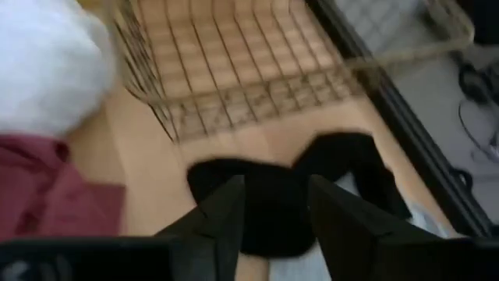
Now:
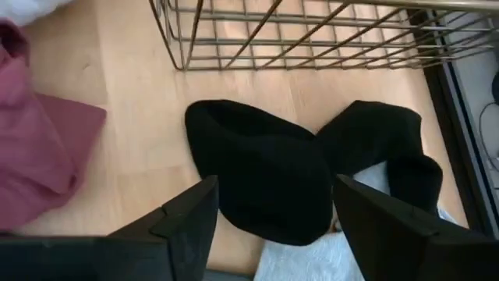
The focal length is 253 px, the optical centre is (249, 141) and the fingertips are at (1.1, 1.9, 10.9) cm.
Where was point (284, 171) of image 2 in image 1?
[271, 201]
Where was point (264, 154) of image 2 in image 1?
[253, 191]
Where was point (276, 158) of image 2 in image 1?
[262, 192]
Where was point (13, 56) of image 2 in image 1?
[64, 161]
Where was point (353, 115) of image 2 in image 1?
[317, 146]
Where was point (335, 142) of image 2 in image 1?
[307, 169]
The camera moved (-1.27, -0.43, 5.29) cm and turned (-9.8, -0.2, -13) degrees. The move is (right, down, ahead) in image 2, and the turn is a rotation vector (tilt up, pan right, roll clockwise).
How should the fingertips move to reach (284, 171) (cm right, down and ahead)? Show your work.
Match in image 1: (271, 201)
Lens distortion: small
Corrected for the turn = (271, 201) rotated by (9.8, 0.2, 13) degrees = (262, 160)
Parallax in x = 262 − 284 = -22 px
Pixels from centre = 262 − 249 = 13 px
Depth = (focal length × move right − pixels from centre × move ahead) / parallax = (253 × (-1.27) − 13 × 5.29) / (-22) = (-321.31 − 68.77) / (-22) = -390.08 / (-22) = 17.7 cm
Right of the camera = (x − centre x) × depth / focal length = (284 − 249) × 17.7 / 253 = 2.4 cm
Down from the camera = (y − centre y) × depth / focal length = (171 − 141) × 17.7 / 253 = 2.1 cm
From the fingertips = (right, down, depth) − fingertips = (2.4, 2.1, 17.7) − (1.1, 1.9, 10.9) = (1.3, 0.2, 6.8) cm
Between the fingers? no
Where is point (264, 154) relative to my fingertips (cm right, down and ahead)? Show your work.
Match in image 1: (253, 191)
Lens distortion: small
Corrected for the turn = (253, 191) rotated by (9.8, 0.2, 13) degrees = (247, 147)
Parallax in x = 247 − 264 = -17 px
Pixels from centre = 247 − 249 = -2 px
Depth = (focal length × move right − pixels from centre × move ahead) / parallax = (253 × (-1.27) − (-2) × 5.29) / (-17) = (-321.31 − (-10.58)) / (-17) = -310.73 / (-17) = 18.3 cm
Right of the camera = (x − centre x) × depth / focal length = (264 − 249) × 18.3 / 253 = 1.1 cm
Down from the camera = (y − centre y) × depth / focal length = (154 − 141) × 18.3 / 253 = 0.9 cm
From the fingertips = (right, down, depth) − fingertips = (1.1, 0.9, 18.3) − (1.1, 1.9, 10.9) = (0.0, -1.0, 7.4) cm
Between the fingers? no
